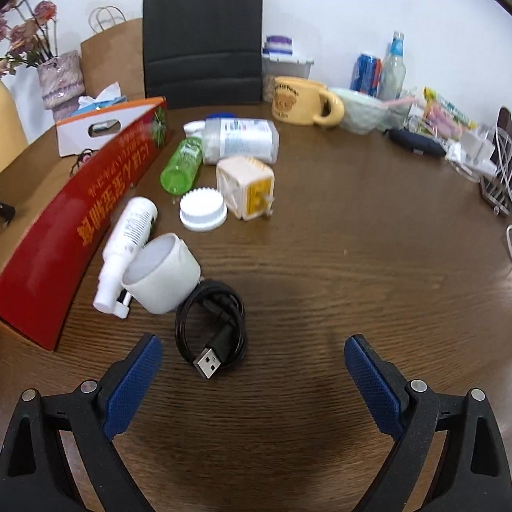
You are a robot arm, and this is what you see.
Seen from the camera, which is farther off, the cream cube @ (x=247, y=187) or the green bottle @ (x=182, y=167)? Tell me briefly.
The green bottle, I'd say.
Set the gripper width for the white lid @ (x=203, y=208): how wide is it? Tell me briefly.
It measures about 1.5 in.
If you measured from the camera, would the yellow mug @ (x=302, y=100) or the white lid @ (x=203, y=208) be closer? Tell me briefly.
The closer one is the white lid.
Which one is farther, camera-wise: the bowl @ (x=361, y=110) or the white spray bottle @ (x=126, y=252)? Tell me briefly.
The farther one is the bowl.
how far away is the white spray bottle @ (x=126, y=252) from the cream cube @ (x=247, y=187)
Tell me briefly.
Just about 3.9 in.
